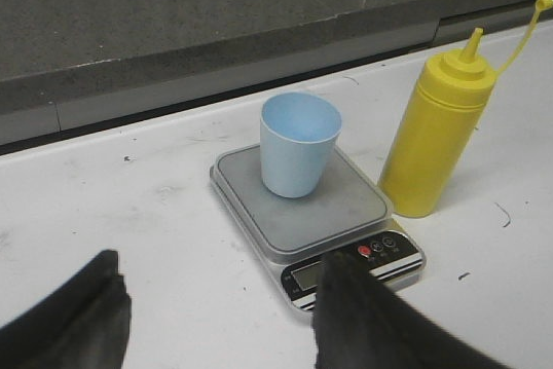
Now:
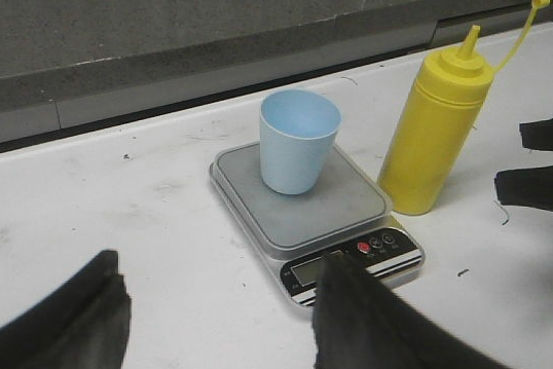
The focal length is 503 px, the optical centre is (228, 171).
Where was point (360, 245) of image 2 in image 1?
[360, 248]
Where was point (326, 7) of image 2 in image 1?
[327, 6]
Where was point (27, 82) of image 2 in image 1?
[26, 85]
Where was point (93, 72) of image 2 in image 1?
[92, 74]
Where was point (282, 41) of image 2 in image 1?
[283, 41]
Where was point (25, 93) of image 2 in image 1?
[24, 95]
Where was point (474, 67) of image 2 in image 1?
[476, 70]
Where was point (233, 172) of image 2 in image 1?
[234, 174]
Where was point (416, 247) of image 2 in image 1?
[417, 250]
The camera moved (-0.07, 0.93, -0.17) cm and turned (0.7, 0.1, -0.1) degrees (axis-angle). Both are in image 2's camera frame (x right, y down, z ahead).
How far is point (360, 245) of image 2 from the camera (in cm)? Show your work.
Same point in image 1: (360, 248)
Lens distortion: small
With the camera's turn undone = (360, 248) rotated by (-0.7, -0.1, 0.1) degrees = (359, 254)
Disparity in y = 254 - 245 = 9 px, too small to triangulate
Depth ≈ 47.6 cm
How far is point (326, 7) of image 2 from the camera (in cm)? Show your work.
Same point in image 1: (327, 6)
Lens distortion: small
With the camera's turn undone = (327, 6) rotated by (-0.7, -0.1, 0.1) degrees = (326, 13)
Disparity in y = 13 - 7 = 6 px, too small to triangulate
Depth ≈ 68.6 cm
